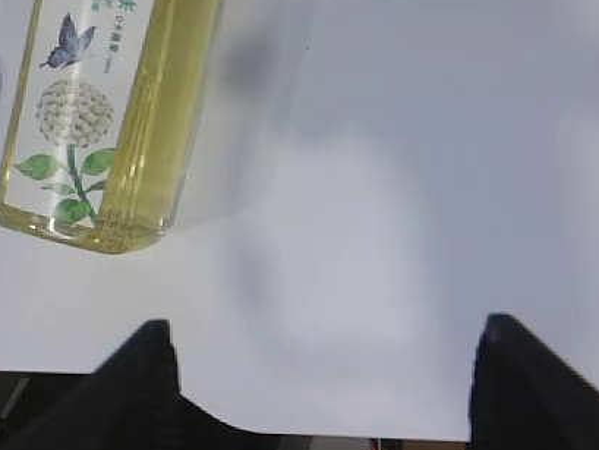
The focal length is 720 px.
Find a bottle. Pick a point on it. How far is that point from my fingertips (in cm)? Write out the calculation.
Where the fingertips would meet: at (320, 337), depth ≈ 12.1 cm
Bottle: at (120, 52), depth ≈ 26.3 cm
Ahead = object depth − fingertip depth = 26.3 − 12.1 = 14.2 cm
Right of the fingertips ≈ -7.4 cm
Down from the fingertips ≈ -7.4 cm
Total distance = √(ahead² + right² + down²) = √(14.2² + (-7.4)² + (-7.4)²) = 17.6 cm
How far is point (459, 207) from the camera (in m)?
0.313
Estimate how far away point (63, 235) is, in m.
0.268
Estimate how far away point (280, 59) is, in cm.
31.8
